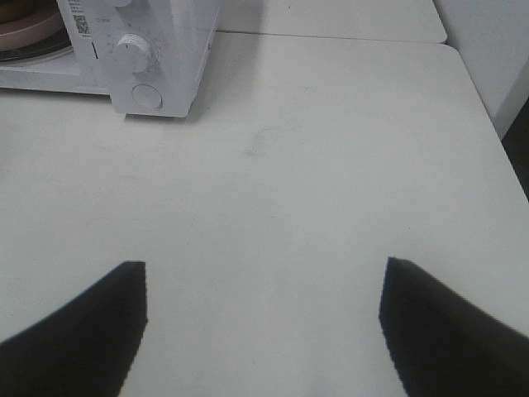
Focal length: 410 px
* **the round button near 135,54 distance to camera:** 17.3 inches
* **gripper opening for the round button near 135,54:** 1.6 inches
